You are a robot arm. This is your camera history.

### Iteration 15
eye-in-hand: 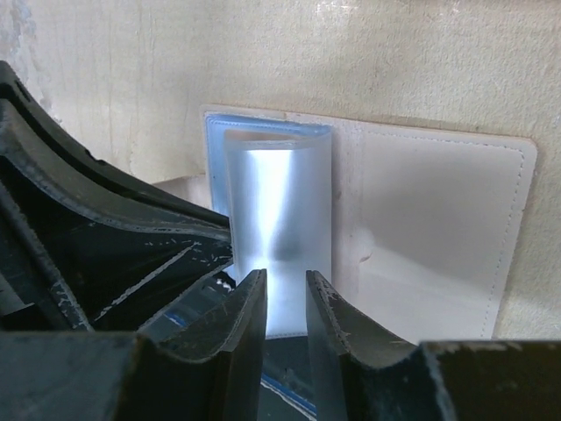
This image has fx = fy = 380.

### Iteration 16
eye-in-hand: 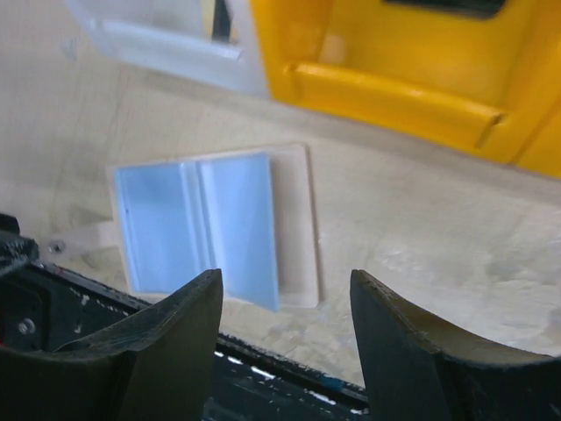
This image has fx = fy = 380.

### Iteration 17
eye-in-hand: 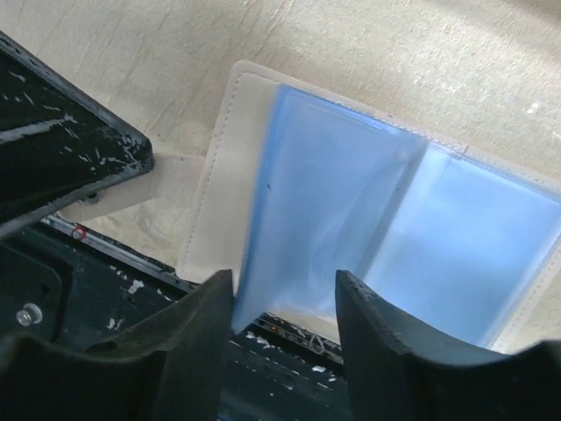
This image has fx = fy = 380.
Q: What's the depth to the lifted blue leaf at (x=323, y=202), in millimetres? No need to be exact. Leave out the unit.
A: 172
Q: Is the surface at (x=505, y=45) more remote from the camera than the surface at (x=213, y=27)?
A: No.
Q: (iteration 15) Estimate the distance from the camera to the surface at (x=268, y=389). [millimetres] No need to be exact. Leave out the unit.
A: 259
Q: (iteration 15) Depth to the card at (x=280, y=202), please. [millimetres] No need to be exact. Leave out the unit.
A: 157
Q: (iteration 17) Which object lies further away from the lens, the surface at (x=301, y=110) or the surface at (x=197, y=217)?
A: surface at (x=197, y=217)
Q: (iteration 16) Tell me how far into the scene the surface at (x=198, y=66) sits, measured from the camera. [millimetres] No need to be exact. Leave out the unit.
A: 207
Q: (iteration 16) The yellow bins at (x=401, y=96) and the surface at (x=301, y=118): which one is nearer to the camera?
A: yellow bins at (x=401, y=96)
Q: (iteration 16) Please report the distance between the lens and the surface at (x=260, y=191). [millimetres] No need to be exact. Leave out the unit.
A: 246
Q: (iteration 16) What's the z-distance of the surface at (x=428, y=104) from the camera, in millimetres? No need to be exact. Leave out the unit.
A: 162
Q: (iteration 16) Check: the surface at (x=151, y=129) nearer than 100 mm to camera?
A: No.
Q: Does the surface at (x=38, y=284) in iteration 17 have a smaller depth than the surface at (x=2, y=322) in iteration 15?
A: No.
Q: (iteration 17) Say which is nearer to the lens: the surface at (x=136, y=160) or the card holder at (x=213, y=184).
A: surface at (x=136, y=160)
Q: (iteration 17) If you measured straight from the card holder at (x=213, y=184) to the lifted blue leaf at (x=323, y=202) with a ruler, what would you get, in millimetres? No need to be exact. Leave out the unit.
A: 56
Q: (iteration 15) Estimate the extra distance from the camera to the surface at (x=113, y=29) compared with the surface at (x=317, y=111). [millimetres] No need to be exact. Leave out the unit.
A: 70
